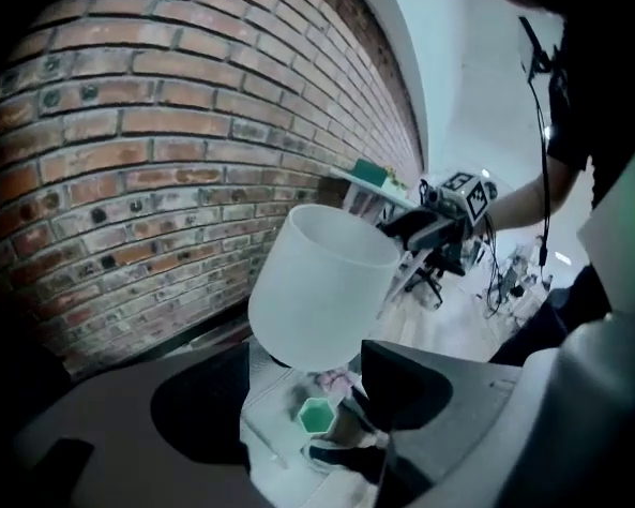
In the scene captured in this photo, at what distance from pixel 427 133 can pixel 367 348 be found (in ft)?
6.45

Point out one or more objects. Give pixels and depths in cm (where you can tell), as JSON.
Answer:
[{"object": "shade", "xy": [327, 285], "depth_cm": 16.6}, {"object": "green cup", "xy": [316, 416]}]

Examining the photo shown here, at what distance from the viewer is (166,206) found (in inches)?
11.53

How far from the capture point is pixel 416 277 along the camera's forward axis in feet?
6.00

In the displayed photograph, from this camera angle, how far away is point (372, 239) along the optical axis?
0.837 ft

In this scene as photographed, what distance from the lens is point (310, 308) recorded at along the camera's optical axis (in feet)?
0.57

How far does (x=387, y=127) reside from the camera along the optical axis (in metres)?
0.86

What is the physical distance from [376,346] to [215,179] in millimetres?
478

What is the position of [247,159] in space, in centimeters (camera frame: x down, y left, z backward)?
(-26.7, 19.1, -39.8)

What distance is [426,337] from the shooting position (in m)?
1.10

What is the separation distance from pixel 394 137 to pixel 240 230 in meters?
1.28

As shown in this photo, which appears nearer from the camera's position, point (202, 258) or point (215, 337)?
point (202, 258)

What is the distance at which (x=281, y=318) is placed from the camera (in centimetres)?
18.9

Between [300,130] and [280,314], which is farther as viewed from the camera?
[300,130]

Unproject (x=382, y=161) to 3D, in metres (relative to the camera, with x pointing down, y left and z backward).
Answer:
(-0.708, -0.499, -1.113)

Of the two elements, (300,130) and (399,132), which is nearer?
(300,130)

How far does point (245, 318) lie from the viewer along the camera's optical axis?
76.7cm

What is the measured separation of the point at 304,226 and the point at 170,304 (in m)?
0.55
